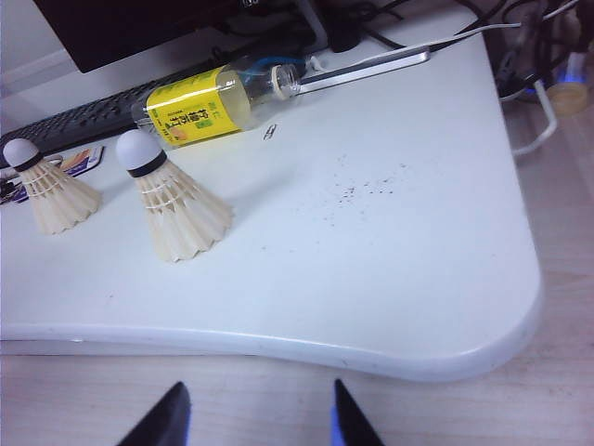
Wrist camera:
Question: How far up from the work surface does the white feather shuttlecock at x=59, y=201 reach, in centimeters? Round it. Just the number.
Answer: 8

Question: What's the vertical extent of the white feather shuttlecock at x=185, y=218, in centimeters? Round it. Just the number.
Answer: 8

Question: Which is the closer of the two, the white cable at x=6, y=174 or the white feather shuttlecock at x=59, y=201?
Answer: white feather shuttlecock

